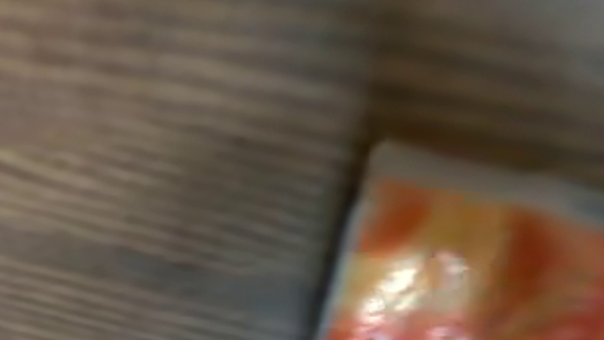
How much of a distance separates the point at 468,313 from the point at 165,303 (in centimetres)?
6.7

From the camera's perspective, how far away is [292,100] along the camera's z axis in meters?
0.125

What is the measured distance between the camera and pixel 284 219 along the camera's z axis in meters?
0.132

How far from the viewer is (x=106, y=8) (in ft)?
0.416

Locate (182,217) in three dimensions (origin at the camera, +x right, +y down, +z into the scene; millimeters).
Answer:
(-26, 10, 136)

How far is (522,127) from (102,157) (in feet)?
0.277

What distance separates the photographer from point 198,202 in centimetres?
13.4

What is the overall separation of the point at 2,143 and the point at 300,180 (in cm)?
6.9

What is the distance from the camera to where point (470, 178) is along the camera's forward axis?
116mm

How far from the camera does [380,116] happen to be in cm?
12.2

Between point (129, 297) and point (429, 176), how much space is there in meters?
0.075

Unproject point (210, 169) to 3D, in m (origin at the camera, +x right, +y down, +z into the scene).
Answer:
(-0.019, 0.000, 0.132)

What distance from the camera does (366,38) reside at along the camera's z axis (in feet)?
0.390

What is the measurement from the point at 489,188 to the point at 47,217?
0.096 meters

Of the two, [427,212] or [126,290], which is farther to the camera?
[126,290]

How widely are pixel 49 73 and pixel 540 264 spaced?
10.3cm

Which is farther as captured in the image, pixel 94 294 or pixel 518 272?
pixel 94 294

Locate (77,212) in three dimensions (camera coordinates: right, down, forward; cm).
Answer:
(-5.1, 1.0, 14.1)

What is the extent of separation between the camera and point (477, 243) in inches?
4.38

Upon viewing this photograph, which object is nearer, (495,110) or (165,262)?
(495,110)

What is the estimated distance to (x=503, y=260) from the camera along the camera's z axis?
4.41 inches
